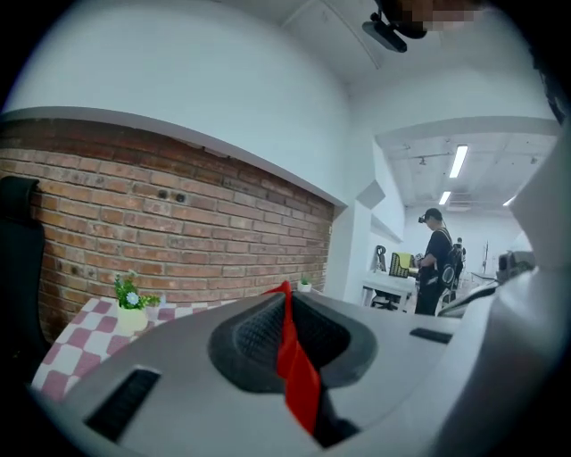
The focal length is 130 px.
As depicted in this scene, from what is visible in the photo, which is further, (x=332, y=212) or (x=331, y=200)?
(x=332, y=212)

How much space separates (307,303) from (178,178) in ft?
2.041

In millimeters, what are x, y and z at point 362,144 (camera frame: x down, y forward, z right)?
(-720, 957, 665)

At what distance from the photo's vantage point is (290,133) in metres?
0.619

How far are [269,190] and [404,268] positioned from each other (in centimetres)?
190.2

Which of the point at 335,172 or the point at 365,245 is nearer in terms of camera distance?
the point at 335,172

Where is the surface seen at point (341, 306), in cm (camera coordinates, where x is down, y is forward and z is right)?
(5.2, 7.8, 3.7)

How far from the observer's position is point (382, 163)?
3.455 ft

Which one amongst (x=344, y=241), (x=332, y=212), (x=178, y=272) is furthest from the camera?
(x=332, y=212)

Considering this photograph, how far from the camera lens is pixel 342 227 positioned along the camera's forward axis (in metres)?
1.054

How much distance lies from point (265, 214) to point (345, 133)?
1.077 metres

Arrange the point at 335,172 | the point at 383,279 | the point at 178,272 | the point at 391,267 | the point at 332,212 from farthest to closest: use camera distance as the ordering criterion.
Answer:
the point at 391,267
the point at 383,279
the point at 332,212
the point at 335,172
the point at 178,272

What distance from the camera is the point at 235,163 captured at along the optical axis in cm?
58.9

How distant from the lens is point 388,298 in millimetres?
1834

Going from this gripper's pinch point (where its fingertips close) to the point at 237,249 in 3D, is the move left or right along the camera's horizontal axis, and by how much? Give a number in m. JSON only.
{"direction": "left", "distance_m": 0.234}

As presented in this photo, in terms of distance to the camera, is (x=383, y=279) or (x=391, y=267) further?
(x=391, y=267)

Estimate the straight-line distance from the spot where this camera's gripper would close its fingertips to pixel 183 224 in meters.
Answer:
0.554

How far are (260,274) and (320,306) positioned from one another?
0.675 m

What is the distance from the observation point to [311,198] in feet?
3.098

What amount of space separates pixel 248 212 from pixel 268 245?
20.9 centimetres

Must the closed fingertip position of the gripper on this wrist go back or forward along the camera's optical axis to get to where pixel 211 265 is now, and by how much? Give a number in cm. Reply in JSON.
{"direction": "forward", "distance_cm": 43.2}

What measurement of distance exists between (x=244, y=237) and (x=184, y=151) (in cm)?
47.7

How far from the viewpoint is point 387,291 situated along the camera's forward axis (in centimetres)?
105.5

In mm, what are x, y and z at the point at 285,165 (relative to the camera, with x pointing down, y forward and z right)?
(-295, 605, 0)

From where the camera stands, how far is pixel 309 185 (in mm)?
752

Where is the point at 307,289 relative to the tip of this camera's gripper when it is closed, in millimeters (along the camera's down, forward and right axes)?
(339, 697, 133)

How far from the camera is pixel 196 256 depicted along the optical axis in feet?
1.651
